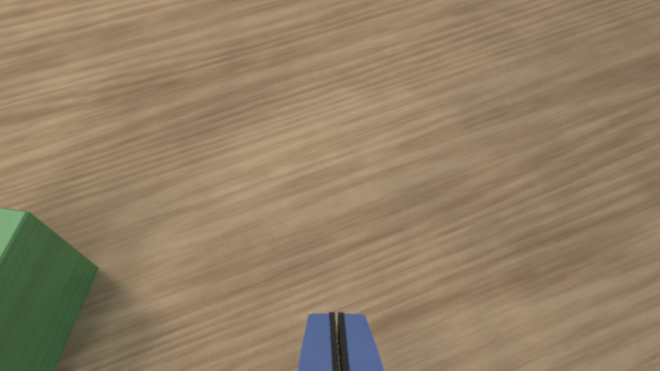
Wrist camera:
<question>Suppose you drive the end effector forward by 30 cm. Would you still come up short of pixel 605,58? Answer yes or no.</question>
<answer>no</answer>
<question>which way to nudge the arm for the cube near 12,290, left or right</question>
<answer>left</answer>
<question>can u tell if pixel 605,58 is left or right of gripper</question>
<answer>right</answer>
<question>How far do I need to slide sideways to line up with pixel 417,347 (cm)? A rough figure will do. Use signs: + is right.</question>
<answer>4</answer>
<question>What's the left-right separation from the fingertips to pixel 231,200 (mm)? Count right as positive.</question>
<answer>-52</answer>
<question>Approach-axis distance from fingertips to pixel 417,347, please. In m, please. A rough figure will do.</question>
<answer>0.03</answer>
